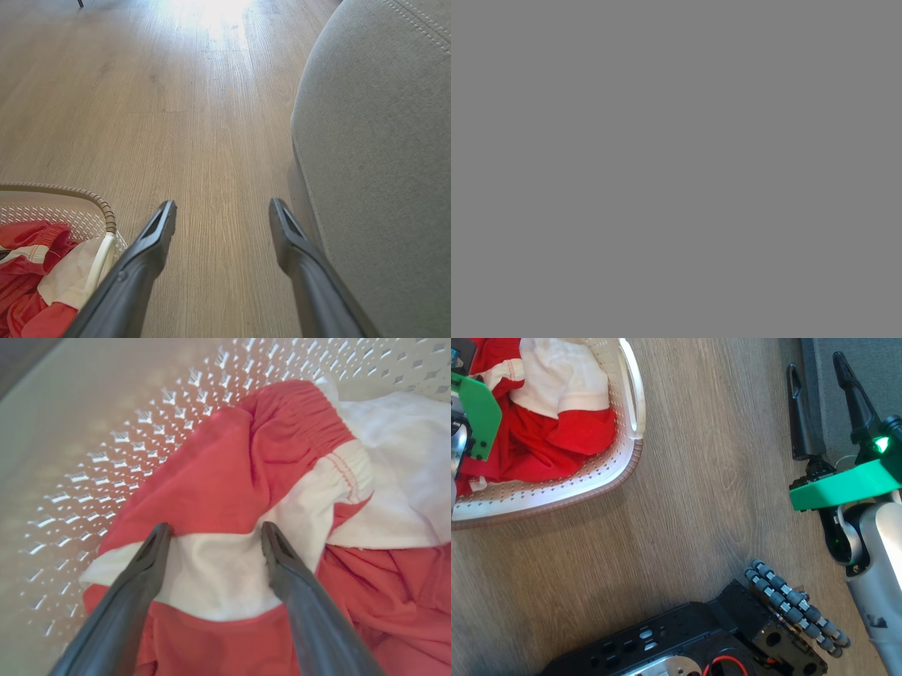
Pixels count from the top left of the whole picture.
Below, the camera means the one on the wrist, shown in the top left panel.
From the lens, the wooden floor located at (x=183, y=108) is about 63 cm away.
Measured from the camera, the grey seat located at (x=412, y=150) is 16 cm away.
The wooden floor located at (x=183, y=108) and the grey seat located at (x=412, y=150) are 54 cm apart.
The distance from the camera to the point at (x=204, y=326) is 34 cm.
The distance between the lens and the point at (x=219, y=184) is 49 cm.
